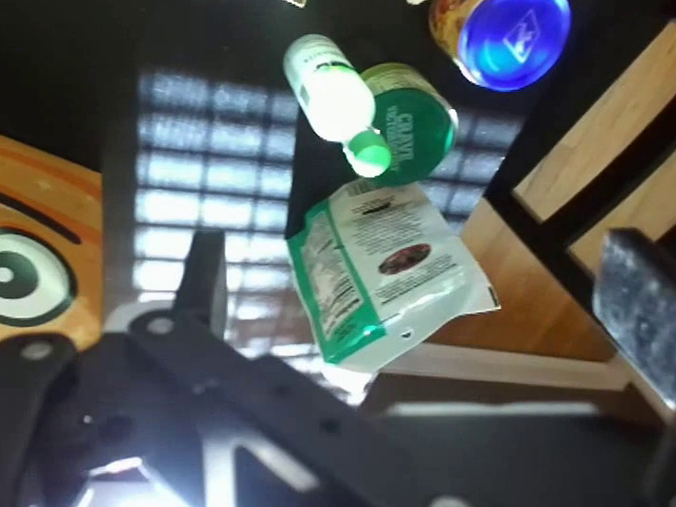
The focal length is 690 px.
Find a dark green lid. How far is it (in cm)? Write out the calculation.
Location: (418, 129)
Edges: (414, 181), (415, 89)
Apparent size = sqrt((415 - 414)^2 + (181 - 89)^2) = 92 px
True size: about 7.8 cm
Distance from the camera = focal length * true size / apparent size = 690 * 7.8 / 92 = 58.5 cm
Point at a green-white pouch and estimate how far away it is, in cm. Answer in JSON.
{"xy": [386, 272], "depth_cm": 53.4}
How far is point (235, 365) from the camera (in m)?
0.097
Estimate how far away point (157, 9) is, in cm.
52.9
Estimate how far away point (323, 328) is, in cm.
54.9
